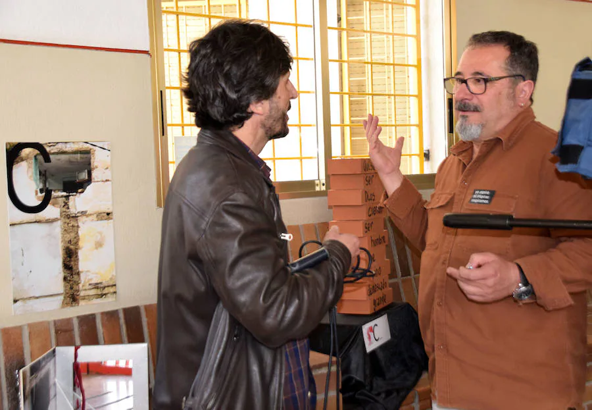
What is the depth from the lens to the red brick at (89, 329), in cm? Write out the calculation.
Edges: (86, 315), (89, 344)
Physical size across the line of sight ≈ 13.3 cm
Size in pixels = √((89 − 86)² + (344 − 315)²) = 29 px
Focal length ≈ 560 px
Depth = focal length × physical size ÷ size in pixels = 560 × 13.3 ÷ 29 = 256.8 cm
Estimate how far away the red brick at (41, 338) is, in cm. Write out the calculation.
Edges: (31, 323), (34, 359)
Physical size across the line of sight ≈ 15.4 cm
Size in pixels = √((34 − 31)² + (359 − 323)²) = 36 px
Depth = focal length × physical size ÷ size in pixels = 560 × 15.4 ÷ 36 = 239.6 cm
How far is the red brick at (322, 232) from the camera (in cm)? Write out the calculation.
Edges: (322, 222), (322, 241)
Physical size across the line of sight ≈ 11.7 cm
Size in pixels = 241 − 222 = 19 px
Depth = focal length × physical size ÷ size in pixels = 560 × 11.7 ÷ 19 = 344.8 cm
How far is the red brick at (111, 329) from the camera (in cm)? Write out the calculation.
Edges: (110, 311), (113, 344)
Physical size across the line of sight ≈ 15.2 cm
Size in pixels = √((113 − 110)² + (344 − 311)²) = 33 px
Depth = focal length × physical size ÷ size in pixels = 560 × 15.2 ÷ 33 = 257.9 cm
